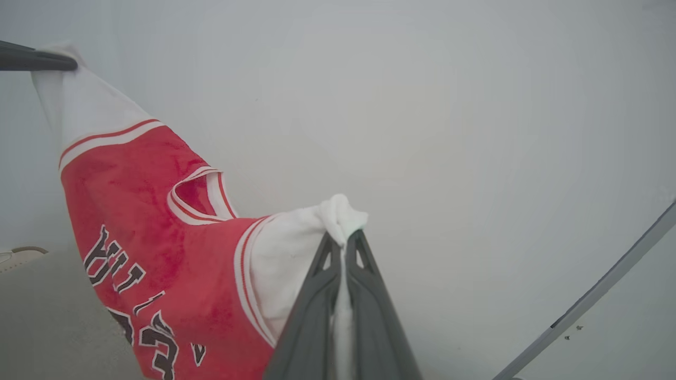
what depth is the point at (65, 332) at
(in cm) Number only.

41.3

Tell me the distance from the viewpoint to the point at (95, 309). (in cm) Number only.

45.4

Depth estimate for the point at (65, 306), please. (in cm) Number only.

44.8

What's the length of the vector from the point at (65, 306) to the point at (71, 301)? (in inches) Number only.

0.4

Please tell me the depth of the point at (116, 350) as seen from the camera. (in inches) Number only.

16.0

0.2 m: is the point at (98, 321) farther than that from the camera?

Yep.

